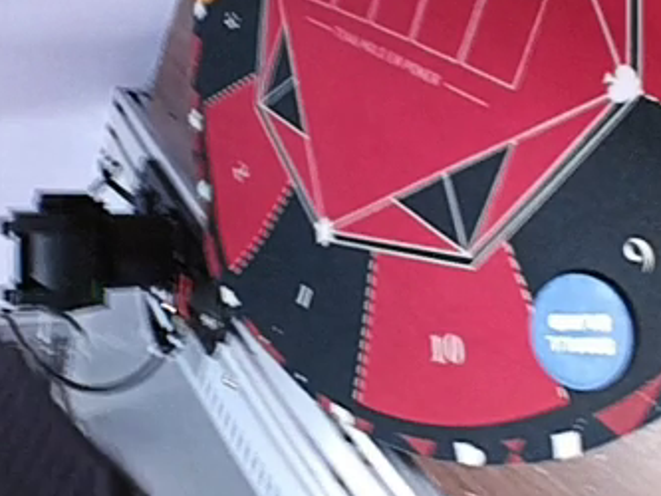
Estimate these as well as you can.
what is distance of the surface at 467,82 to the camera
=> 0.307 metres
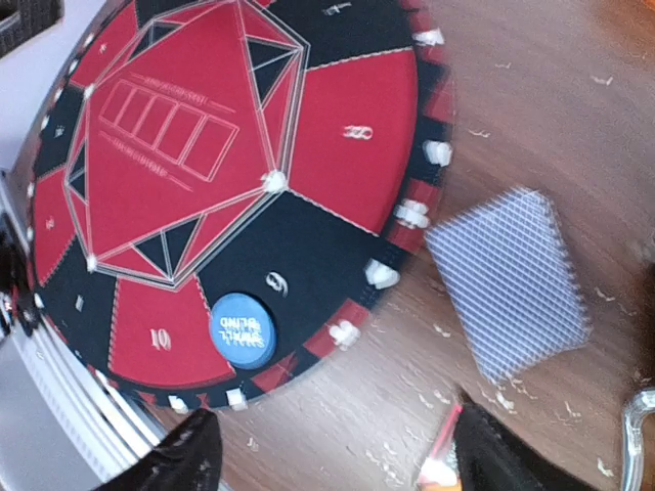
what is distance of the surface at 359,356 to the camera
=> 0.206 metres
